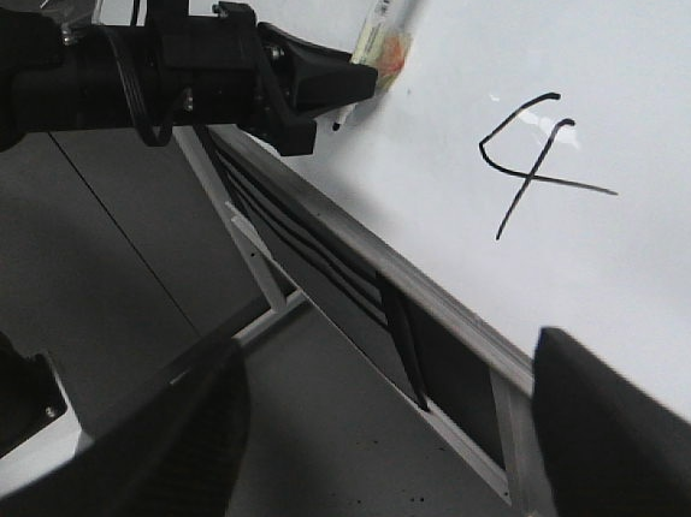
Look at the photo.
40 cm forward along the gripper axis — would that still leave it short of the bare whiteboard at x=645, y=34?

No

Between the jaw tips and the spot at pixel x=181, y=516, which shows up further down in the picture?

The spot at pixel x=181, y=516

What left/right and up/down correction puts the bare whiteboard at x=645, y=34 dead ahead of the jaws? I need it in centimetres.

12.5 to the right and 5.3 up

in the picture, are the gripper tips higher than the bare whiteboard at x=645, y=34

No

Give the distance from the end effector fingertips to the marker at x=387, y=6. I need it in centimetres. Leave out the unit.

31.1

